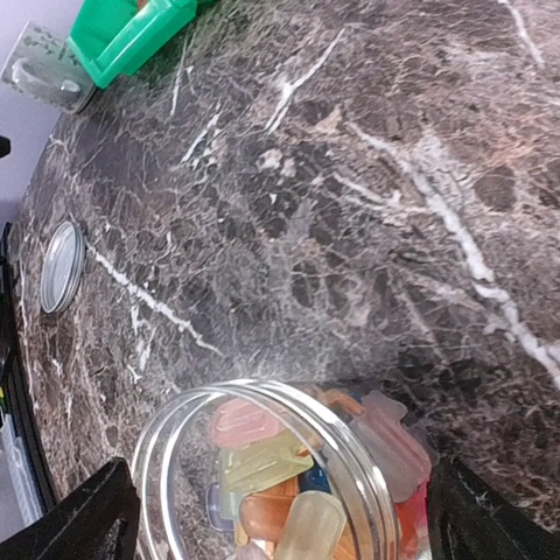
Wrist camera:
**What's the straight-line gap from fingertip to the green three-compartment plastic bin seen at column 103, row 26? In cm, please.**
about 43.3 cm

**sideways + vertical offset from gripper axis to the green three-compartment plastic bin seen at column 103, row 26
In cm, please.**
left: 18.5 cm, up: 18.3 cm

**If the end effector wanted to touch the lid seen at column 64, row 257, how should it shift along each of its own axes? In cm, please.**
left: 20.6 cm, down: 4.0 cm, forward: 25.5 cm

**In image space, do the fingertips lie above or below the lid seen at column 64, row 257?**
below

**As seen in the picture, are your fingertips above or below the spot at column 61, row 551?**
above

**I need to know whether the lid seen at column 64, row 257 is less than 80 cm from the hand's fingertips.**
yep

